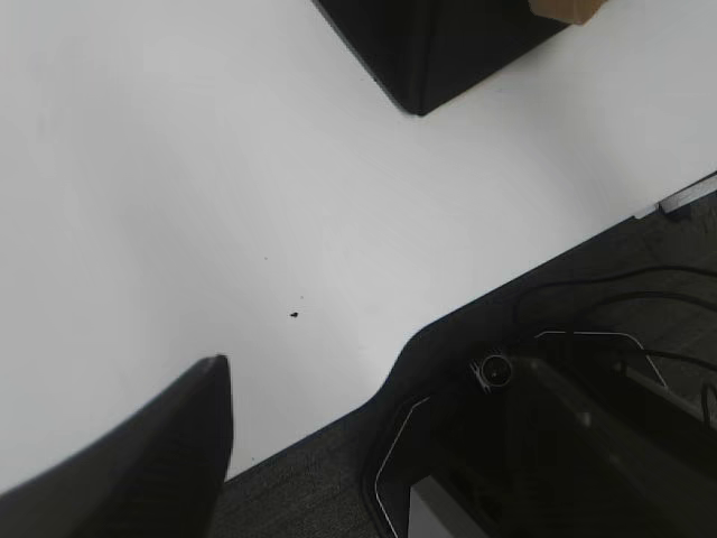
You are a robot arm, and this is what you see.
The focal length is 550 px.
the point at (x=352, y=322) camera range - 13.9 in
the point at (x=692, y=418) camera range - 30.1 in
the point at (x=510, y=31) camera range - 13.9 in
